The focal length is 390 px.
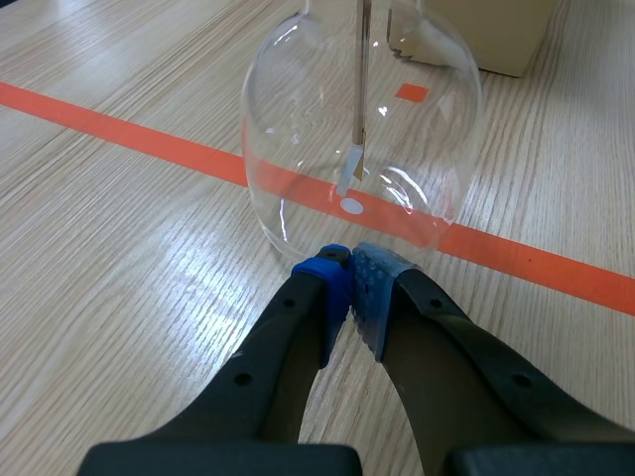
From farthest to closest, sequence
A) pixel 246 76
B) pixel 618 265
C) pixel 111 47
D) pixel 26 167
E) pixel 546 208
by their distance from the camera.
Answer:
pixel 111 47 → pixel 246 76 → pixel 26 167 → pixel 546 208 → pixel 618 265

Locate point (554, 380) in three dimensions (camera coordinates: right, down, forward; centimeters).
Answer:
(8.9, 5.1, 14.7)

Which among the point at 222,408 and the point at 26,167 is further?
the point at 26,167

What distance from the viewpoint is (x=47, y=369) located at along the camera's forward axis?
0.511 ft

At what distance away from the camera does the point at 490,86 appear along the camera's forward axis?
0.264 metres

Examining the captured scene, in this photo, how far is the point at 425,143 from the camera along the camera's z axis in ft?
0.757

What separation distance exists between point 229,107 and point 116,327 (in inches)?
6.19

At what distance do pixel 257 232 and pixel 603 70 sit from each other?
0.883 feet

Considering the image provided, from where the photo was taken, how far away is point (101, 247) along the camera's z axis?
0.191 metres

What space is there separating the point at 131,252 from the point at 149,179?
0.162 ft

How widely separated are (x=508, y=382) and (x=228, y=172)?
181 mm

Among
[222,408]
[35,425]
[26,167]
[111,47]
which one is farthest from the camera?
[111,47]

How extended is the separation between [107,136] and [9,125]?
0.071 m

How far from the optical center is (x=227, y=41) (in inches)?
12.12

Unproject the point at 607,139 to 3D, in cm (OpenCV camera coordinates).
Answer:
(17.0, -6.3, 22.8)

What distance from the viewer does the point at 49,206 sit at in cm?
20.8

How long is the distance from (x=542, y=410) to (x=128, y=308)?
0.161 meters

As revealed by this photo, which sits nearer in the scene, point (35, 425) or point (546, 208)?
point (35, 425)

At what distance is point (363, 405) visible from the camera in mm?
145

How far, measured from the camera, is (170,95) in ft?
0.870

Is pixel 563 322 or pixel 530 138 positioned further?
pixel 530 138

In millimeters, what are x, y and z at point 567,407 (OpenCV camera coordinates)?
(46, 30, 72)

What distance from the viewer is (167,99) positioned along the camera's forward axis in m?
0.262
